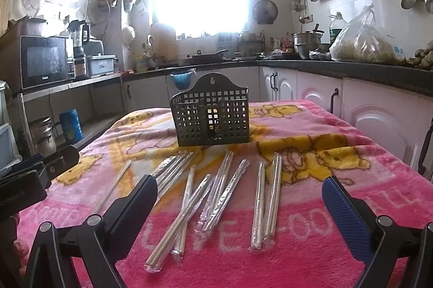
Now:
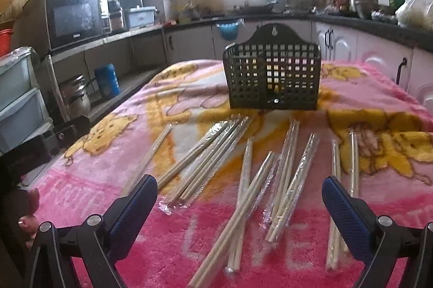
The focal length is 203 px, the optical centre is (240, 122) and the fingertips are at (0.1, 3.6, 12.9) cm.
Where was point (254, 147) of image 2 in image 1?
[195, 173]
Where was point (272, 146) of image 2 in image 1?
[210, 171]
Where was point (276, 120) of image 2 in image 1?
[215, 153]
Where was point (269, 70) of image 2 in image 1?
[210, 113]
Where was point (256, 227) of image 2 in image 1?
[195, 224]
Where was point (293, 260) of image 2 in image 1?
[225, 244]
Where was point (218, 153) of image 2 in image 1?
[168, 178]
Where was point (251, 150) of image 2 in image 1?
[193, 174]
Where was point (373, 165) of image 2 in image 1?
[295, 177]
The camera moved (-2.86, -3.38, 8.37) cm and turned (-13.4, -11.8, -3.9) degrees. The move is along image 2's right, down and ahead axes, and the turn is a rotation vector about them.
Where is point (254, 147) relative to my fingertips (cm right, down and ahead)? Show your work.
Same point in image 1: (195, 173)
Lens distortion: too large to triangulate
Estimated depth ~ 29.9 cm
Right of the camera = (x - centre x) * depth / focal length = (254 - 240) * 29.9 / 203 = 2.1 cm
Down from the camera = (y - centre y) * depth / focal length = (147 - 122) * 29.9 / 203 = 3.7 cm
From the fingertips = (right, down, depth) - fingertips = (2.1, 3.7, 29.9) - (0.1, 3.6, 12.9) = (2.0, 0.1, 17.0) cm
Is that point where the fingertips would close? no
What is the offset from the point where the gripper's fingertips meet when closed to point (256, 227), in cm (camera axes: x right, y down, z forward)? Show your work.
Same point in image 1: (195, 224)
Lens distortion: significant, but it mostly cancels in the depth
Without the rotation = (195, 224) rotated by (13.4, 11.8, 3.9) degrees = (235, 167)
Disparity in y = 167 - 227 = -60 px
Pixels from centre = 167 - 122 = 45 px
Depth = (focal length * move down - pixels from centre * move ahead) / disparity = (203 * (-3.38) - 45 * 8.37) / (-60) = (-686.14 - 376.65) / (-60) = -1062.79 / (-60) = 17.7 cm
Right of the camera ~ 1.5 cm
Down from the camera ~ 10.2 cm
From the fingertips = (right, down, depth) - fingertips = (1.5, 10.2, 17.7) - (0.1, 3.6, 12.9) = (1.4, 6.6, 4.8) cm
Is that point where the fingertips would close? no
